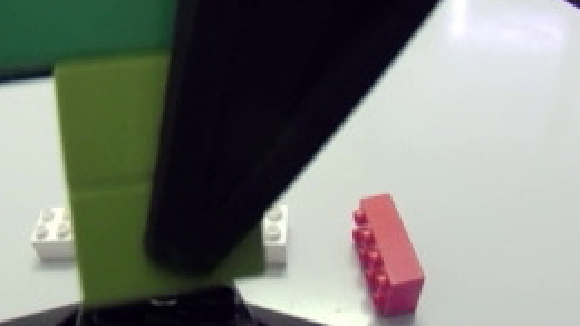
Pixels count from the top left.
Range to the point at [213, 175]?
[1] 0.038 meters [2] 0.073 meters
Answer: 2
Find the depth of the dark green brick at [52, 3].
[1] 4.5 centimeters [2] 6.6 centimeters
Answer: 2
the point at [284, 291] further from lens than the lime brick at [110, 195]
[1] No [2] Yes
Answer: 2
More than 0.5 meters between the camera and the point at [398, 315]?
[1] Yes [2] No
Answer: 2
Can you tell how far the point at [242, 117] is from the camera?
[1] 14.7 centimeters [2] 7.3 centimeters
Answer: 2
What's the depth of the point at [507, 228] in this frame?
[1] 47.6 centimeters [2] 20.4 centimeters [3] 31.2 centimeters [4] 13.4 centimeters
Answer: 3
